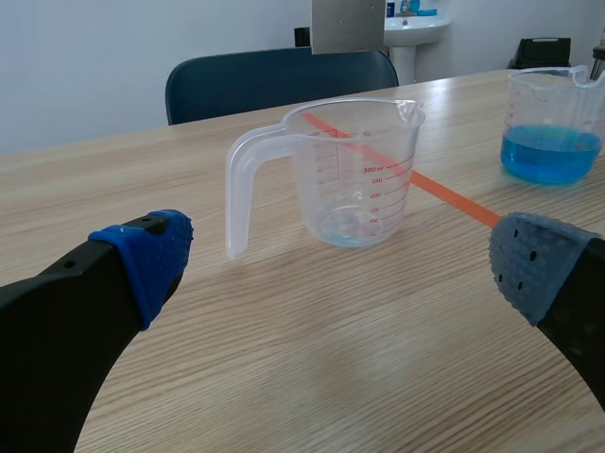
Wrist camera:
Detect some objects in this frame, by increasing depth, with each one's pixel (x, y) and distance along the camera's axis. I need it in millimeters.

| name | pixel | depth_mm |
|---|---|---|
| clear plastic measuring cup | [353, 159] | 220 |
| clear plastic measuring cup | [555, 120] | 298 |
| orange tape strip | [478, 212] | 301 |
| blue liquid | [542, 154] | 318 |
| dark blue chair | [217, 86] | 655 |
| white sink | [402, 35] | 2019 |

